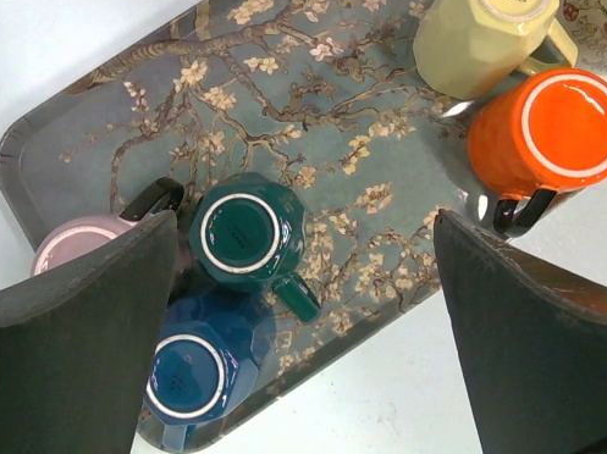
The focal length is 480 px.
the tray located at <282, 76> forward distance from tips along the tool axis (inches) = 9.4
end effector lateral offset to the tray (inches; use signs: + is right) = -0.8
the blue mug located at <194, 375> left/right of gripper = left
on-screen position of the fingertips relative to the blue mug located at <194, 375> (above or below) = above
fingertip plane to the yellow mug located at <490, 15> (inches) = 7.2
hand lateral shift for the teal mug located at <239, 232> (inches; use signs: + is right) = -1.6
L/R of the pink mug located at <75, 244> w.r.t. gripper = left
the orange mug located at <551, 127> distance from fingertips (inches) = 9.3
